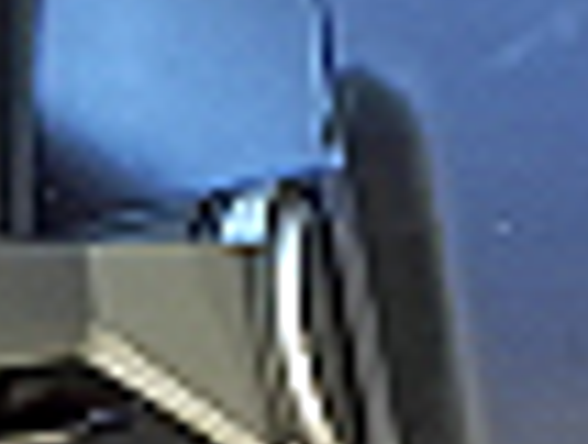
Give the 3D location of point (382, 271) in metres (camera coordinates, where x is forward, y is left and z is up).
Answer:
(0.392, -0.034, -0.020)

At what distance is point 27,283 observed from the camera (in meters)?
0.23

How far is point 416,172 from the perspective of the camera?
400 millimetres

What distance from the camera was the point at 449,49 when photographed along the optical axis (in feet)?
1.34

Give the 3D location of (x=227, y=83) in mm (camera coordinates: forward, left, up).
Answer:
(479, 32, 66)

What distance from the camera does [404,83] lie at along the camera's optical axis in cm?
41.1

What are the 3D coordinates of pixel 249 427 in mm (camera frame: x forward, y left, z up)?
(314, 14, -65)

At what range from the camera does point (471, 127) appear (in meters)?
0.40

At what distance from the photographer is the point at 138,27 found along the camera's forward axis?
1.662 feet

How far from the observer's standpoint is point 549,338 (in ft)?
1.22

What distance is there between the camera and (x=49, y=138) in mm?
507

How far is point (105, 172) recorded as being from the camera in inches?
19.46
